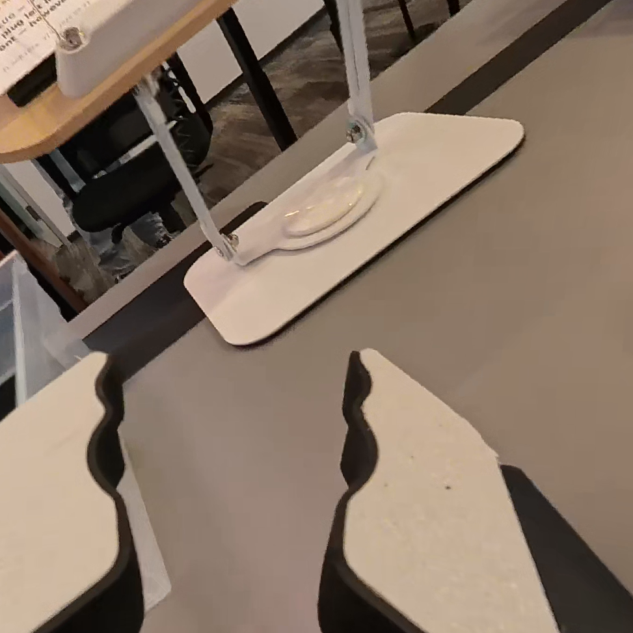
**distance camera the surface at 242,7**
170.9 inches

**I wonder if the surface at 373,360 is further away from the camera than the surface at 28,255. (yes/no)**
No

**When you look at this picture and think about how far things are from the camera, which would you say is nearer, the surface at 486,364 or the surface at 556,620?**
The surface at 556,620

